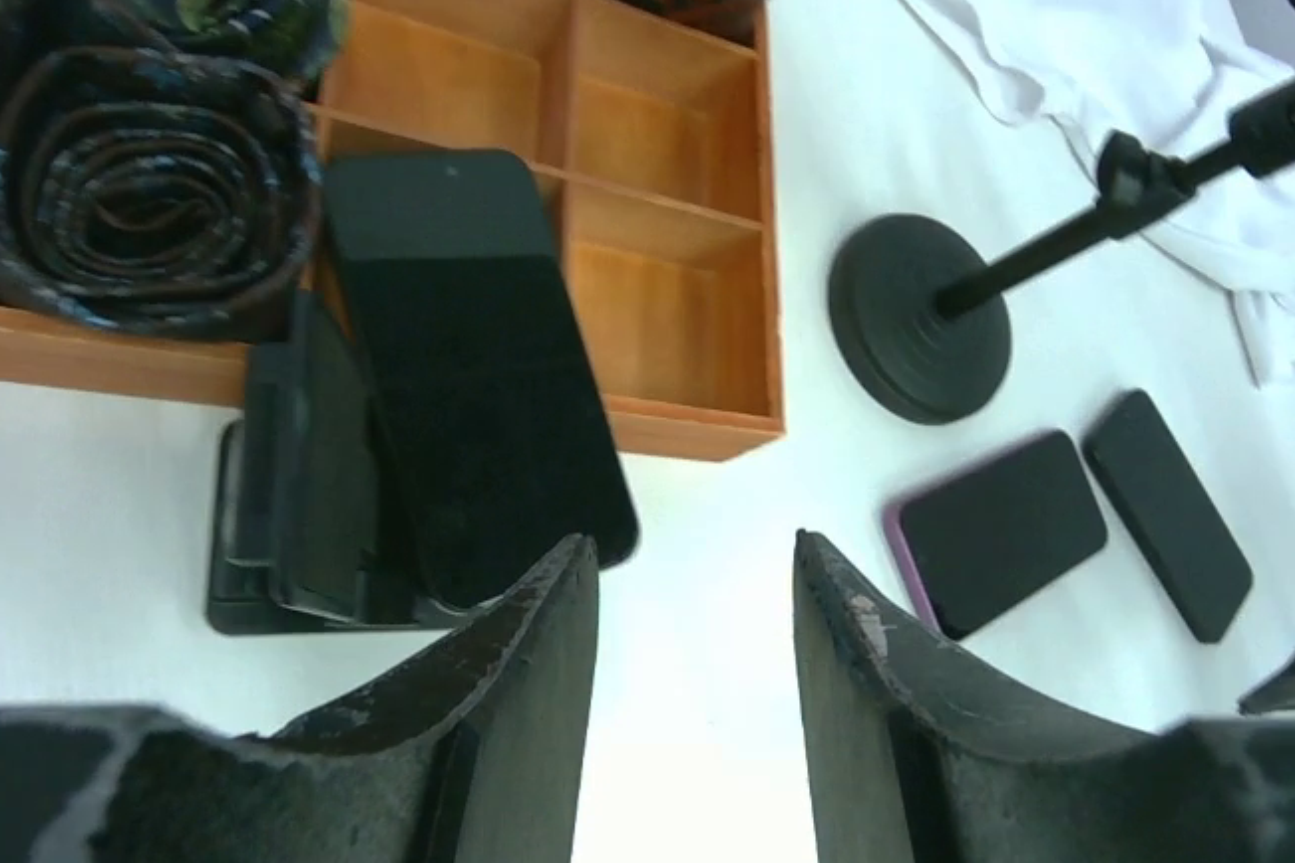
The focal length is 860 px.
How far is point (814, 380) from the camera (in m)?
0.41
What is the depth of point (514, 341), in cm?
27.3
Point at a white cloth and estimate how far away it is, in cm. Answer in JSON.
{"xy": [1085, 52], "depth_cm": 56.3}
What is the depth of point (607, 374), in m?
0.35
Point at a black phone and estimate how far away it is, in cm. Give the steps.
Position in the image: (1138, 462)
Edge pixels: (1108, 411), (1233, 622)
Apparent size = sqrt((1233 - 1108)**2 + (622 - 411)**2) = 245 px
True size ~ 14.9 cm
Depth = focal length * true size / apparent size = 860 * 14.9 / 245 = 52.3 cm
